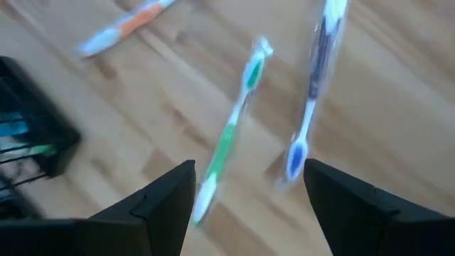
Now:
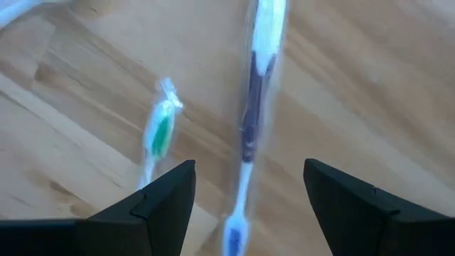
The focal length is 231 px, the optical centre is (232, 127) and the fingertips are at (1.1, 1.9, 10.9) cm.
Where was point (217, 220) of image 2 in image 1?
[284, 145]
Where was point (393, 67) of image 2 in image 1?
[443, 26]
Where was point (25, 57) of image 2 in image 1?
[171, 28]
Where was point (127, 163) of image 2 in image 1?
[226, 97]
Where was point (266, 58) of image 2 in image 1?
[333, 21]
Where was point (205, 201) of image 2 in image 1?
[277, 129]
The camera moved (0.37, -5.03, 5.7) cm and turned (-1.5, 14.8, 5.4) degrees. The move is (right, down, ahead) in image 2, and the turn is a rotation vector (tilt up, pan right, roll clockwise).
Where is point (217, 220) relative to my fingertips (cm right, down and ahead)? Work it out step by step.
Same point in image 1: (284, 145)
Lens distortion: small
With the camera's turn undone = (284, 145) rotated by (1.5, -14.8, -5.4) degrees = (225, 136)
Shift in y = 136 - 220 = -84 px
Pixels from centre = 136 - 127 = 9 px
Depth = (focal length · move down - pixels from centre · move ahead) / shift = (231 · (-5.03) - 9 · 5.7) / (-84) = (-1161.93 - 51.3) / (-84) = -1213.23 / (-84) = 14.4 cm
Right of the camera = (x - centre x) · depth / focal length = (217 - 232) · 14.4 / 231 = -0.9 cm
Down from the camera = (y - centre y) · depth / focal length = (220 - 127) · 14.4 / 231 = 5.8 cm
Offset = (right, down, depth) - fingertips = (-0.9, 5.8, 14.4) - (1.1, 1.9, 10.9) = (-2.0, 3.9, 3.5) cm
Between the fingers? no
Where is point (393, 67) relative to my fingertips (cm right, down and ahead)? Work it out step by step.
Same point in image 1: (443, 26)
Lens distortion: small
With the camera's turn undone = (443, 26) rotated by (1.5, -14.8, -5.4) degrees = (346, 22)
Shift in x = 346 - 393 = -47 px
Pixels from centre = 346 - 232 = 114 px
Depth = (focal length · move right - pixels from centre · move ahead) / shift = (231 · 0.37 - 114 · 5.7) / (-47) = (85.47 - 649.8) / (-47) = -564.33 / (-47) = 12.0 cm
Right of the camera ≈ 8.5 cm
Down from the camera ≈ -3.2 cm
Offset = (right, down, depth) - fingertips = (8.5, -3.2, 12.0) - (1.1, 1.9, 10.9) = (7.4, -5.1, 1.1) cm
Between the fingers? no
